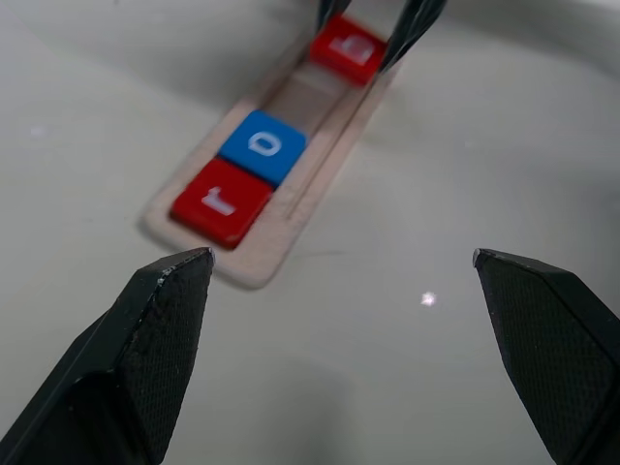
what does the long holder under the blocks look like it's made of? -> light wood
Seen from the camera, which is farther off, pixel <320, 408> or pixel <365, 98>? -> pixel <365, 98>
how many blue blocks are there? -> just one
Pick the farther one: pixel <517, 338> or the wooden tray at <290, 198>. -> wooden tray at <290, 198>
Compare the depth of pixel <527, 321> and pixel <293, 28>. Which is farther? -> pixel <293, 28>
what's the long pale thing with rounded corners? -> a wooden tray
